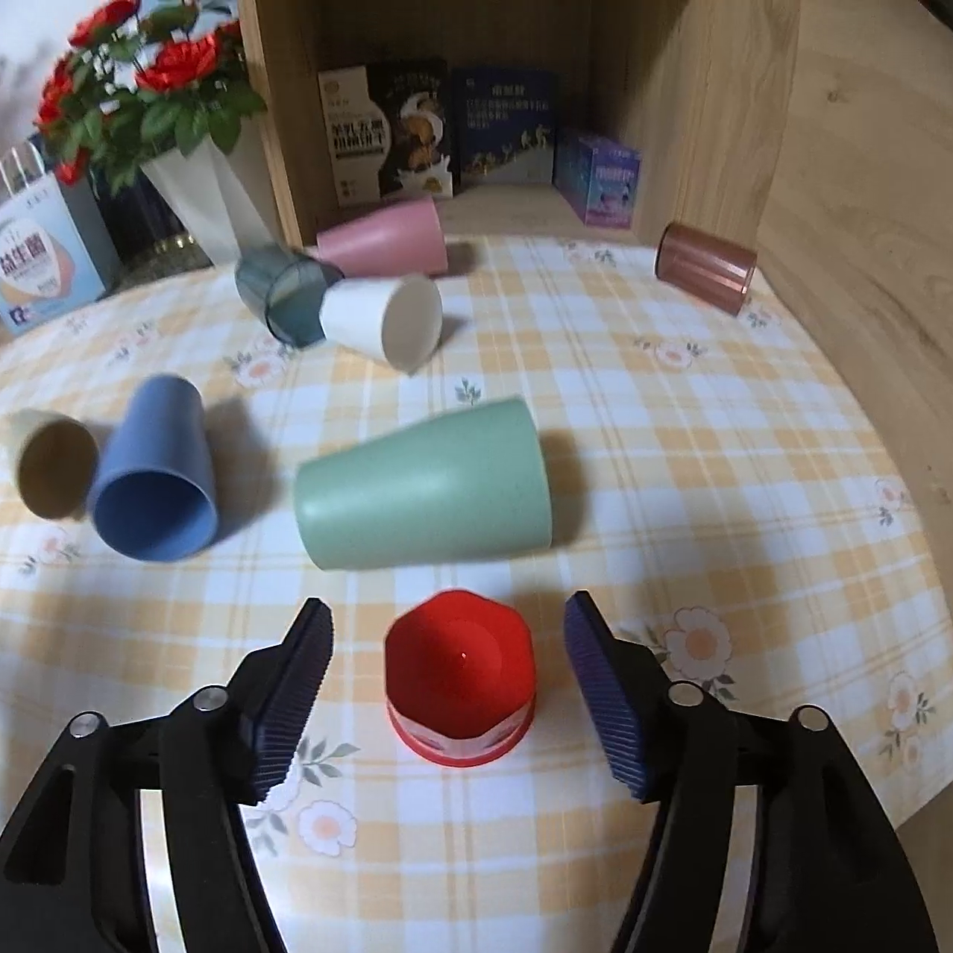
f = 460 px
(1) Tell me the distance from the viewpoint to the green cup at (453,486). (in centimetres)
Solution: 18.1 centimetres
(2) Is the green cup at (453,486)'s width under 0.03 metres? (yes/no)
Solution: no
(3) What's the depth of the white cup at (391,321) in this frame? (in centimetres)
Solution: 27.0 centimetres
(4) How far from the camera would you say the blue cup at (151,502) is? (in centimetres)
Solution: 24.1 centimetres
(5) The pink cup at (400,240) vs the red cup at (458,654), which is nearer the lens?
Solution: the red cup
